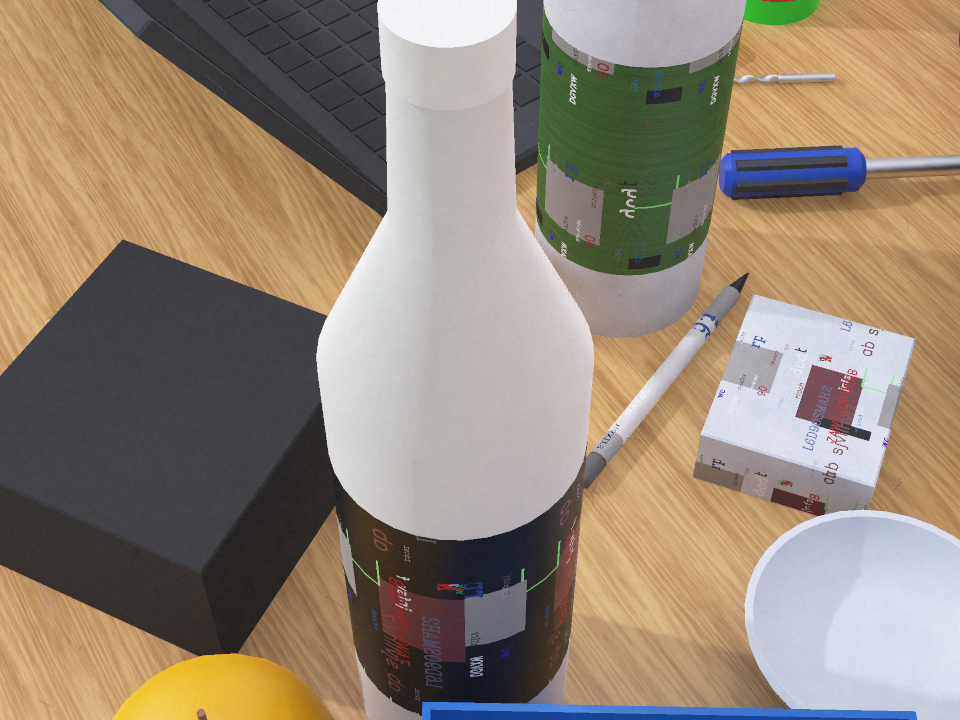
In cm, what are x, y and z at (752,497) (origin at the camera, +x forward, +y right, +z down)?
(60.2, 11.0, 5.6)

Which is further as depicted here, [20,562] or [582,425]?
[20,562]

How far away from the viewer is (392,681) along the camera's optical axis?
488 mm

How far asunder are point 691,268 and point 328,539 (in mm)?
194

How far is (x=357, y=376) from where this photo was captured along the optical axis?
0.385 meters

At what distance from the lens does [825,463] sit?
1.888 ft

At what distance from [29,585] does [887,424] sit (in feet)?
1.118

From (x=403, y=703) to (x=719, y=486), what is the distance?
17.6 cm

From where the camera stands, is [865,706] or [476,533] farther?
[865,706]

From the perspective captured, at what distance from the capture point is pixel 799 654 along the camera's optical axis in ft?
1.807

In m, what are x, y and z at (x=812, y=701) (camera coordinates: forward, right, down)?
(0.536, 0.120, 0.123)

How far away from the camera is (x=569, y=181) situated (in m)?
0.600

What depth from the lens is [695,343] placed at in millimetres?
645

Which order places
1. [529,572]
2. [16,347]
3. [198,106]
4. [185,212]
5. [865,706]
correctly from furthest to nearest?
[198,106]
[185,212]
[16,347]
[865,706]
[529,572]

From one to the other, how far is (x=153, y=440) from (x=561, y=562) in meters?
0.170

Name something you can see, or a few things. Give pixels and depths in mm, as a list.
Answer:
- pen (661, 381): 630 mm

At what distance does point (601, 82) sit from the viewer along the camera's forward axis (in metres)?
0.552

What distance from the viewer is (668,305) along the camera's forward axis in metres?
0.649
